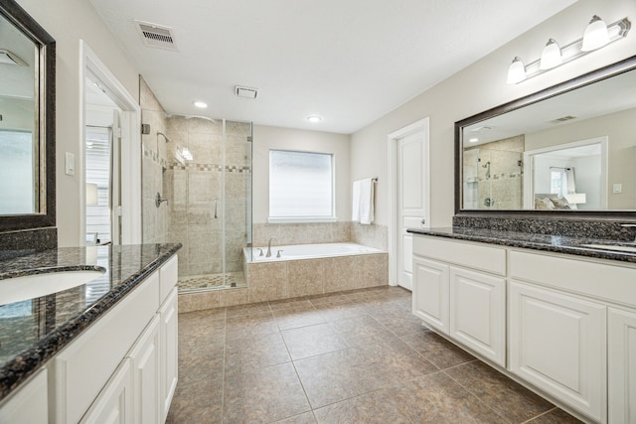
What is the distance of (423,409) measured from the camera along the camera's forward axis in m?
1.34

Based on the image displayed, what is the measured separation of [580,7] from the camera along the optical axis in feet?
5.09

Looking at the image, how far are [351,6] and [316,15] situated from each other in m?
0.23

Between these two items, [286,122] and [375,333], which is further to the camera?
[286,122]

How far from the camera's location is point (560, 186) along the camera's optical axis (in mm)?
1678

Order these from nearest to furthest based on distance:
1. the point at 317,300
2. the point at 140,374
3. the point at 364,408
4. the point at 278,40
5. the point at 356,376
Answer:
the point at 140,374 → the point at 364,408 → the point at 356,376 → the point at 278,40 → the point at 317,300

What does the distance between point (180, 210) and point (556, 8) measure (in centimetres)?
377

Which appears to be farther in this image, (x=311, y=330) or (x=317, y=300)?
(x=317, y=300)

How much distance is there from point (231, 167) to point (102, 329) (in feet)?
8.87

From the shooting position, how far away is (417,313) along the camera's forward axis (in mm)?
2148

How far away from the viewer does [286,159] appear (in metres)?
4.02

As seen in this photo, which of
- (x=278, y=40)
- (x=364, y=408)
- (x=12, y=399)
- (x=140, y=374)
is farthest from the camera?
(x=278, y=40)

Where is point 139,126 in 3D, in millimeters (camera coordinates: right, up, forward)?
(-1726, 827, 2463)

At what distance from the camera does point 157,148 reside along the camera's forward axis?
288cm

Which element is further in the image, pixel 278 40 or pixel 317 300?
pixel 317 300

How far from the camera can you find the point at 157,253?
1.14 m

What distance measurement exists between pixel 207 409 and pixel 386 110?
11.2 ft

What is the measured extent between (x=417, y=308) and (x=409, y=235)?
1.16 metres

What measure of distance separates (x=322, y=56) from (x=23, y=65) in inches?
71.3

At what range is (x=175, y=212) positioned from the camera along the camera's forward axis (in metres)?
3.13

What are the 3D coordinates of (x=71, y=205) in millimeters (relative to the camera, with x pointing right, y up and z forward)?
(-1366, 38, 1408)

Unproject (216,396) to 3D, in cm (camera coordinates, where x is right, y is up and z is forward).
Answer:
(-58, -104, 144)

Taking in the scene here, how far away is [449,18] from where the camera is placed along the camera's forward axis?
1717 mm
